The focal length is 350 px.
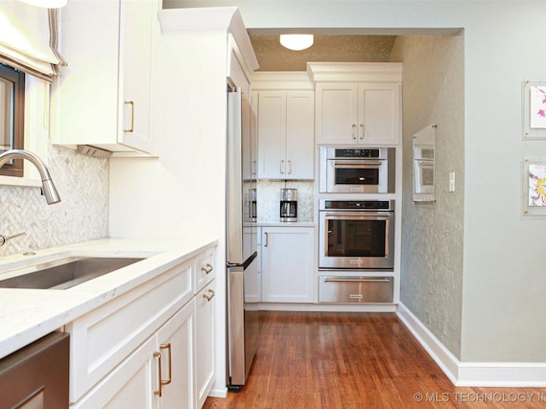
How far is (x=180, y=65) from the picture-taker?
198 cm

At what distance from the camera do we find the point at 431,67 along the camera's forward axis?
261cm

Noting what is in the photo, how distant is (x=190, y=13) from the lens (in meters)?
1.93

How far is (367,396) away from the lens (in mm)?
1963

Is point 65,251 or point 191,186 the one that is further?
point 191,186

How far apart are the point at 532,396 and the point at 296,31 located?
2.55m

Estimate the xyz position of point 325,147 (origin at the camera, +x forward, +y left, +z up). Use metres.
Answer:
(3.52, -0.53, 0.57)

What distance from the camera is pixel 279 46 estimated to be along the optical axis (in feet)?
12.9

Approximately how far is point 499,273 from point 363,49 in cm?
284

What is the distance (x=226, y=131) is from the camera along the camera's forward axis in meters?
1.96

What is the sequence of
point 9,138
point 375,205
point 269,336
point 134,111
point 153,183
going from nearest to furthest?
1. point 9,138
2. point 134,111
3. point 153,183
4. point 269,336
5. point 375,205

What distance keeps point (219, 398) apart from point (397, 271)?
2165 mm

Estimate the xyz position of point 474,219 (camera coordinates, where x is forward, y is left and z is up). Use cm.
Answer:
(207, -119, -9)

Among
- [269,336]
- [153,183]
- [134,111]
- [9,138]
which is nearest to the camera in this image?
[9,138]

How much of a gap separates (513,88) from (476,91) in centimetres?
22

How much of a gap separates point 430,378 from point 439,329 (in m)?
0.37

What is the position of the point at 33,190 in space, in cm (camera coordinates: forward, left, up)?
(151, 100, 6)

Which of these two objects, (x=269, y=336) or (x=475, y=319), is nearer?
(x=475, y=319)

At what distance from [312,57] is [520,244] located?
2.91m

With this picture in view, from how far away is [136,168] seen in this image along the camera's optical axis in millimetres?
2023

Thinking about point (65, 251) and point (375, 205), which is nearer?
point (65, 251)

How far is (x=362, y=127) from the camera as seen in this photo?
11.4 feet

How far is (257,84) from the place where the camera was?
12.0 feet
